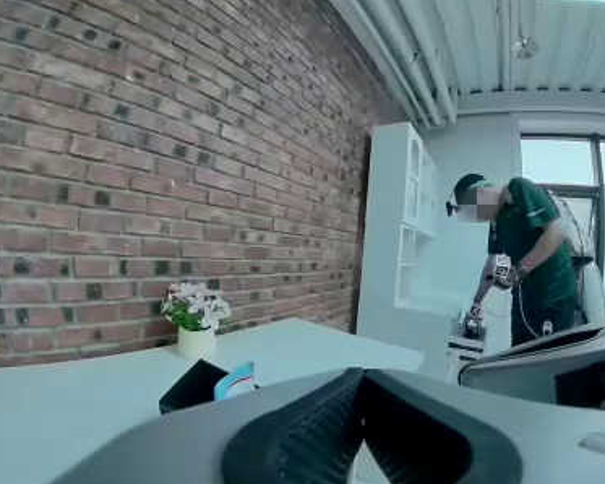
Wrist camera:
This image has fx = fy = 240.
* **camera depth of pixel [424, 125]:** 239 centimeters.
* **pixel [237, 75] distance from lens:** 82 centimeters.
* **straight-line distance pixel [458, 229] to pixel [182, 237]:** 234 centimeters.
